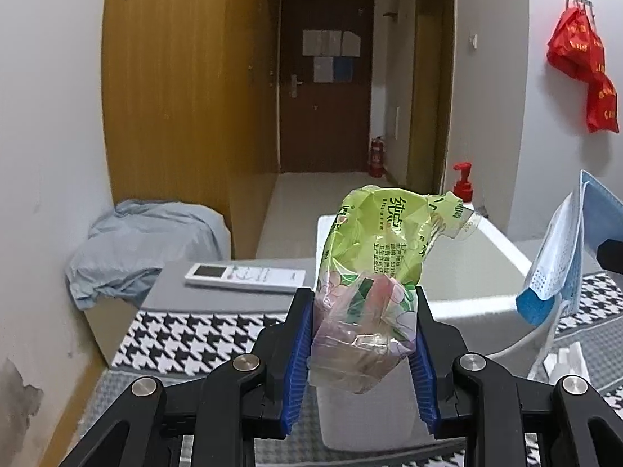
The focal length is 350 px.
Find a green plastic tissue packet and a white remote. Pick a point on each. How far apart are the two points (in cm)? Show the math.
Green plastic tissue packet: pixel (381, 236), depth ≈ 11.5 cm
White remote: pixel (215, 276), depth ≈ 50.0 cm
Gap across the image ≈ 24.9 cm
Depth gap = 50.0 − 11.5 = 38.5 cm
Total distance = √(gap across the image² + depth gap²) = √(24.9² + 38.5²) = 45.9 cm
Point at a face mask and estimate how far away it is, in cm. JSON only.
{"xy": [591, 218], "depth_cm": 17.8}
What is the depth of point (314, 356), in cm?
9.5
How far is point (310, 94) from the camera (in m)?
3.724
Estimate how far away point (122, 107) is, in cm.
120.1
